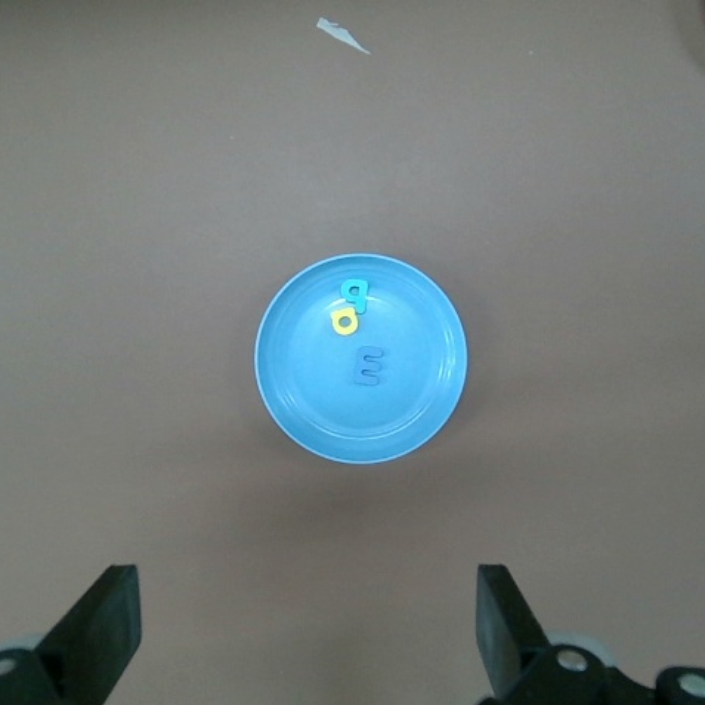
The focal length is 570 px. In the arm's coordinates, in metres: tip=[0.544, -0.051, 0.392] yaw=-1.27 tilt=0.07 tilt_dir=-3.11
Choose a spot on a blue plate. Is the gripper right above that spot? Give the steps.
Blue plate: pixel (359, 385)
Spot straight below the gripper: (343, 362)
Offset right in the picture ≈ 0.015 m
Offset up in the picture ≈ -0.022 m
Picture right, in the arm's axes = (cos(yaw), sin(yaw)) = (cos(-1.27), sin(-1.27)) = (0.296, -0.955)
Picture up, in the arm's axes = (-sin(yaw), cos(yaw)) = (0.955, 0.296)
Move = offset right × picture right + offset up × picture up = 0.015 × (0.296, -0.955) + (-0.022) × (0.955, 0.296) = (-0.017, -0.021) m
Goal = tip + move = (0.544, -0.051) + (-0.017, -0.021) = (0.527, -0.072) m
Distance to move = √((-0.017)² + (-0.021)²) = 0.027 m
Lined up (within 0.02 m)? 0.027 ≥ 0.02, so no
